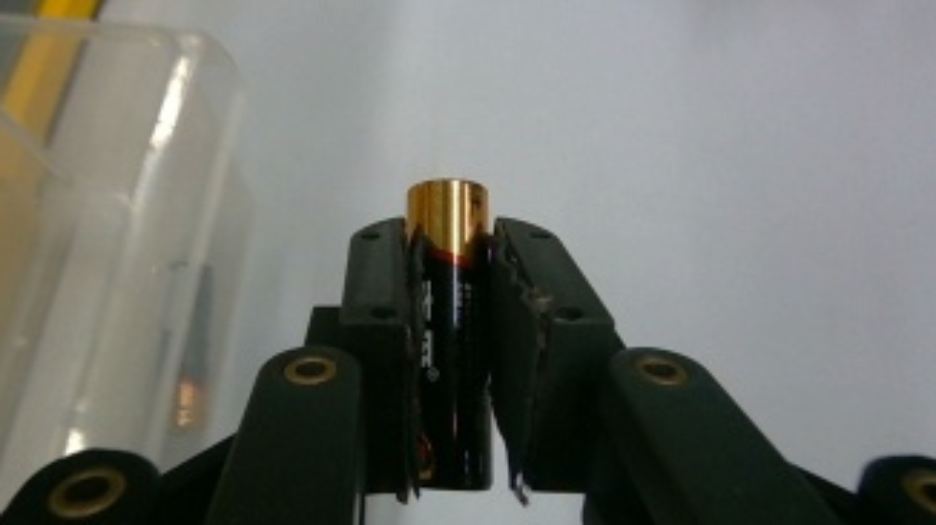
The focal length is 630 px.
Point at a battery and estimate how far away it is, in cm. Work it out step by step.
Pixel: (446, 202)
Edges: (446, 179), (450, 489)
Span in pixels = √((450 − 446)² + (489 − 179)²) = 310 px
Physical span ≈ 4.6 cm
Distance from the camera = focal length × physical span ÷ span in pixels = 630 × 4.6 ÷ 310 = 9.3 cm
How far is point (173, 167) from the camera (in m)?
0.123
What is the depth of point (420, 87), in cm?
24.5
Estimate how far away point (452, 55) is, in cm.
25.0
